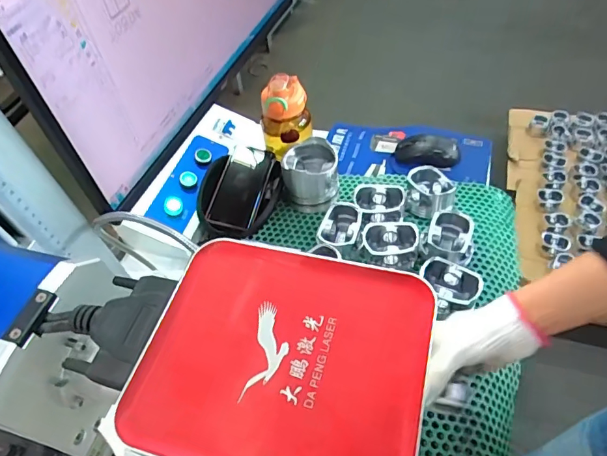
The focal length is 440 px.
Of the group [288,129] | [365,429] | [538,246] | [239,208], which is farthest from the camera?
[538,246]

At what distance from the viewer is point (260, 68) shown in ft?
6.636

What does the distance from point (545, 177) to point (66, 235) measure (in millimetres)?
1439

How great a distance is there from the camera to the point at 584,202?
1.375 m

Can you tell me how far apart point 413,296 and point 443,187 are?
520 millimetres

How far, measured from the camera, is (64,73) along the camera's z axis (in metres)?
0.353

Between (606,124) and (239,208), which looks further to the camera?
(606,124)

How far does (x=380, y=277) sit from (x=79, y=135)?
0.309 metres

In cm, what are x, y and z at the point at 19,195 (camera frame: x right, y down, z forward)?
(-23.9, -2.8, 37.1)

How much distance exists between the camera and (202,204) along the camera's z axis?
0.693 meters

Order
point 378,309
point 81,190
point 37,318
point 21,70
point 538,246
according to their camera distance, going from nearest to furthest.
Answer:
point 378,309
point 37,318
point 21,70
point 81,190
point 538,246

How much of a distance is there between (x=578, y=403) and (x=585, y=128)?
1.030m

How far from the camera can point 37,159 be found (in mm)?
385

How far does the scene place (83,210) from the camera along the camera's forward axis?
1.434ft

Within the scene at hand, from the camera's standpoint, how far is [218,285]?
0.210 m

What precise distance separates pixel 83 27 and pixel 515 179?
1434 millimetres

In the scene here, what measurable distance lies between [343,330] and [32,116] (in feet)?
1.025

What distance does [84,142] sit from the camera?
1.275ft

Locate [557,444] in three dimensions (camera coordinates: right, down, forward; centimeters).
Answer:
(32.4, 27.6, 56.2)

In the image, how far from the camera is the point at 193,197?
2.423 feet

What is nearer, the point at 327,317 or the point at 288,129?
the point at 327,317

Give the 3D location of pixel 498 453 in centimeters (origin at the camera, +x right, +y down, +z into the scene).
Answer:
(21.7, 25.1, 49.1)

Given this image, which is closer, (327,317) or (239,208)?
(327,317)
